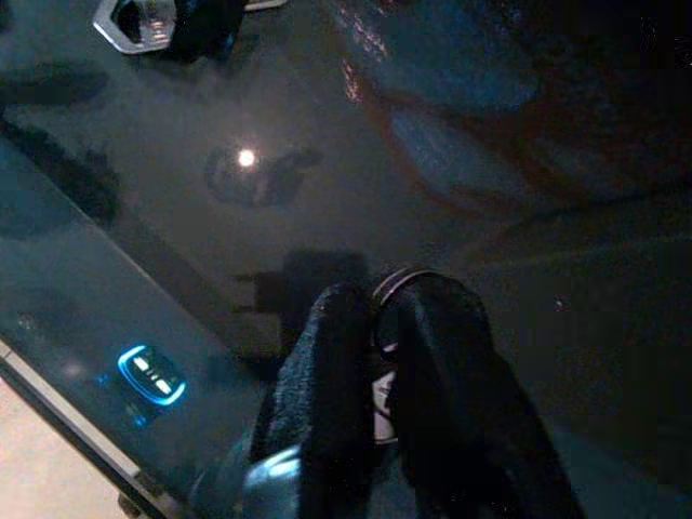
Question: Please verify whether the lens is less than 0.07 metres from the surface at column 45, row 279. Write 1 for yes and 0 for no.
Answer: 0

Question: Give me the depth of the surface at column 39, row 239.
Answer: 0.126 metres

